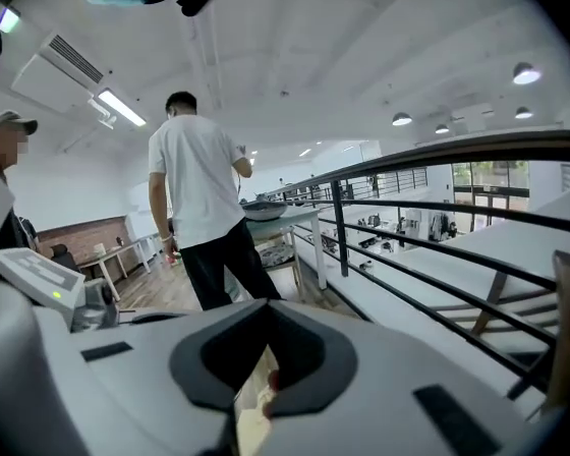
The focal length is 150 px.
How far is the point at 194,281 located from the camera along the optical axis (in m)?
0.720

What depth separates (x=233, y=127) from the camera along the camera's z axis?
3.123 meters

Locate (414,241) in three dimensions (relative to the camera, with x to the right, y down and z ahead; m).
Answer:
(0.602, 0.063, 0.607)

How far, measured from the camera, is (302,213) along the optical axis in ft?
3.678

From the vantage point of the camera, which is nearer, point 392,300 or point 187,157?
point 187,157

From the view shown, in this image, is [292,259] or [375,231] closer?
[375,231]

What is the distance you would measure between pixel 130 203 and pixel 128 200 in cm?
10.3

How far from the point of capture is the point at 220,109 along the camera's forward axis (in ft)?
9.405

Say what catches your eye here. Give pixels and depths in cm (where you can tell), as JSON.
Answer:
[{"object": "black railing", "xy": [434, 156]}, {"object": "white shirt", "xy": [197, 187], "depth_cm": 66.2}]

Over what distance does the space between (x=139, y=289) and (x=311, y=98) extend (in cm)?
564.1

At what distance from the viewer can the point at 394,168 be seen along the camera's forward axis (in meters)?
0.603

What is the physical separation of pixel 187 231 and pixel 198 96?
3.315m

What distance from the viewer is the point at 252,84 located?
254.2 centimetres

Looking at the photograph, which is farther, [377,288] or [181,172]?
[377,288]

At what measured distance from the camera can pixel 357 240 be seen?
482.0 cm

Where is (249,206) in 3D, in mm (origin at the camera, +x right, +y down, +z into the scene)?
(-311, -195, 1333)

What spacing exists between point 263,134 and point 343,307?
3.809 m

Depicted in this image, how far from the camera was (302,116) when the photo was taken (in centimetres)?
346.3
